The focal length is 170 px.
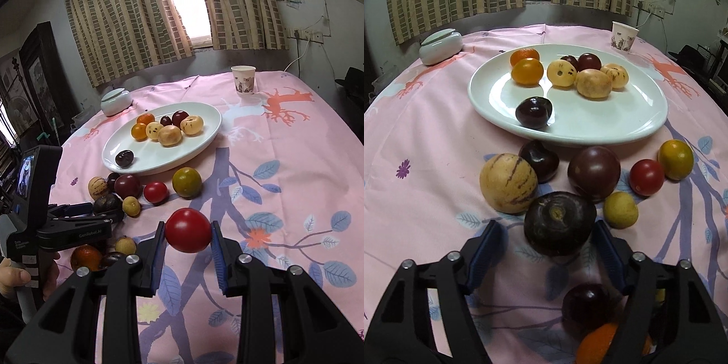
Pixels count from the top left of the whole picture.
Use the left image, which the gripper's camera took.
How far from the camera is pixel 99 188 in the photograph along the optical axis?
260mm

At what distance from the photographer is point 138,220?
0.752ft

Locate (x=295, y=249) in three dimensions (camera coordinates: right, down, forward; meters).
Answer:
(0.115, 0.068, 0.137)

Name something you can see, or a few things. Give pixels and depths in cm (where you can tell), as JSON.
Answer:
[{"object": "pink printed tablecloth", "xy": [290, 157], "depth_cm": 22.4}, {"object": "red tomato", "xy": [188, 230], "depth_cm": 10.9}, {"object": "white plate", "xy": [206, 134]}]

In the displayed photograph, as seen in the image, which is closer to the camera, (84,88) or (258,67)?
(258,67)

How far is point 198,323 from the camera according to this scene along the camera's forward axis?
0.118m

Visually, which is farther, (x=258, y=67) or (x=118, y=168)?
(x=258, y=67)

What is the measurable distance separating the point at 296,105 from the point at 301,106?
0.043 feet

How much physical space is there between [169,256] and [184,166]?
0.494 ft

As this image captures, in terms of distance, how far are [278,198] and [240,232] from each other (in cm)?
6.8

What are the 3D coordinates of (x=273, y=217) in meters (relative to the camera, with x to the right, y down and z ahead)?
(0.103, 0.041, 0.172)

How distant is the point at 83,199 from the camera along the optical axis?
0.298 metres

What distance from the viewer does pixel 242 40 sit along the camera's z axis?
69.1 cm

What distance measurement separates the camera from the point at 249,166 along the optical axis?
0.791 ft

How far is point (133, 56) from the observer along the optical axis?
0.940m

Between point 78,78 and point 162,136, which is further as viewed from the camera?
point 78,78

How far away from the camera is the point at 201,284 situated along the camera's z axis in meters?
0.148

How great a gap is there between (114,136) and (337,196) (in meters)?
0.446
